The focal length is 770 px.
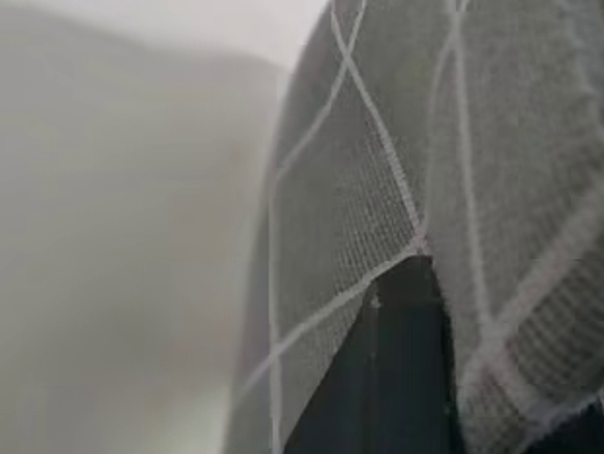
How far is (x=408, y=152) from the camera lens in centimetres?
10.5

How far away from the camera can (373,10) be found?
0.450ft

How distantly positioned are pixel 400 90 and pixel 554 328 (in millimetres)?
63

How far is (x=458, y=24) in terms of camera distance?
9.2 centimetres

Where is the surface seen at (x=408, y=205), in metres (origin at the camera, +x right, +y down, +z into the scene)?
(0.014, -0.003, 0.101)

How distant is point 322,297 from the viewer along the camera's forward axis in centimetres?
11.6

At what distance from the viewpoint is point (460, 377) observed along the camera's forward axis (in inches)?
2.52

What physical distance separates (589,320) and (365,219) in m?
0.058

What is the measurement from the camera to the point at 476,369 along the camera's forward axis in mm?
62

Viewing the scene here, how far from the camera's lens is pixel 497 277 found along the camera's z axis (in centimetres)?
6.3

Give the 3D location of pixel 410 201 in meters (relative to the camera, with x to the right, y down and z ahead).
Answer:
(0.014, -0.003, 0.100)

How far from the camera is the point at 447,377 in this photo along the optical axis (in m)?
0.064

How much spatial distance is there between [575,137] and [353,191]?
0.207 feet

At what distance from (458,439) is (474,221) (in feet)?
0.066

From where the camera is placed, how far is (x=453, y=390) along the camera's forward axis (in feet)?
0.210

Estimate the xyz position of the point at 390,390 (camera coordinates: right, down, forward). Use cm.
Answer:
(0.7, 1.3, 6.2)
